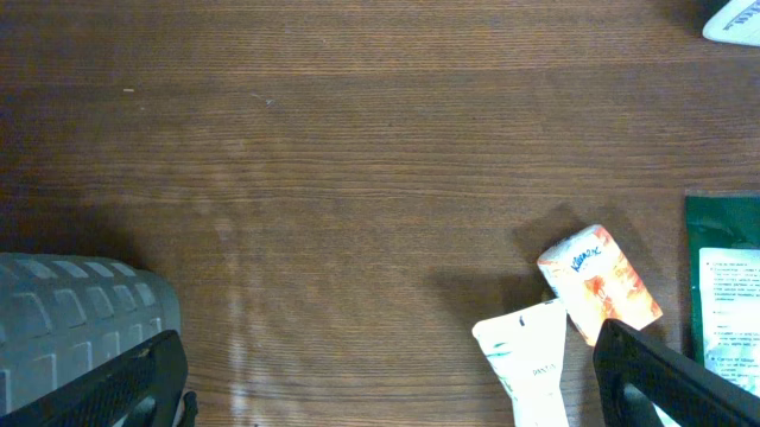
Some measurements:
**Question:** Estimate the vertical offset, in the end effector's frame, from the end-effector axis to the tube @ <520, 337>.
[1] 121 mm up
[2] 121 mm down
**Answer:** [2]

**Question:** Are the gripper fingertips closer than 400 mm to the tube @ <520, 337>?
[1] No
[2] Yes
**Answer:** [2]

